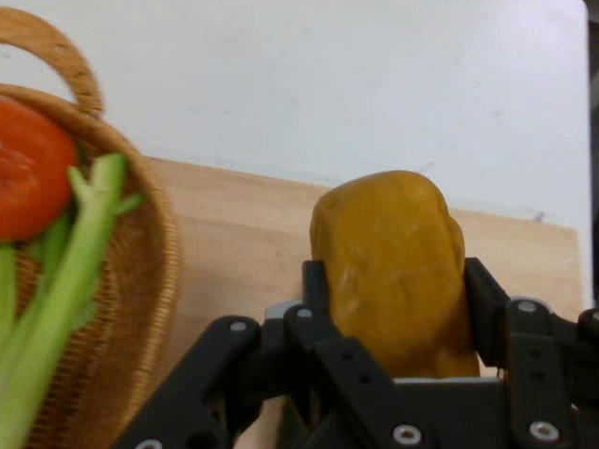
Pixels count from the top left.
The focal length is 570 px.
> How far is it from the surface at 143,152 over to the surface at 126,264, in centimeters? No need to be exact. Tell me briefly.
Around 11 centimeters.
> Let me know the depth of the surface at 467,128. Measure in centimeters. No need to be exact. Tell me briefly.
Looks like 52 centimeters.
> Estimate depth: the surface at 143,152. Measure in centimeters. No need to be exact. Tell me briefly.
46 centimeters.
